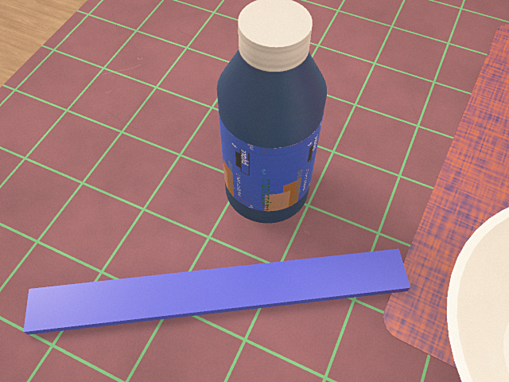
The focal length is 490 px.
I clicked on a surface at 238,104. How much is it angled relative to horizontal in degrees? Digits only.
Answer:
63
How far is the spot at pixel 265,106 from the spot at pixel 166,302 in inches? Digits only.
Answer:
4.7
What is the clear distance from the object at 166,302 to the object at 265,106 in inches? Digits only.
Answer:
1.1
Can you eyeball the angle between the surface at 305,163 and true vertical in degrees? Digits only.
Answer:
0
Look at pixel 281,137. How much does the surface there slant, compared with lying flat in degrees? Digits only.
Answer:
90
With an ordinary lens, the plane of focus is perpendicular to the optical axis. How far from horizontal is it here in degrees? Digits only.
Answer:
32
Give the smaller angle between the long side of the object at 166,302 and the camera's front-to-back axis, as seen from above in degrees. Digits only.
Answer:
83
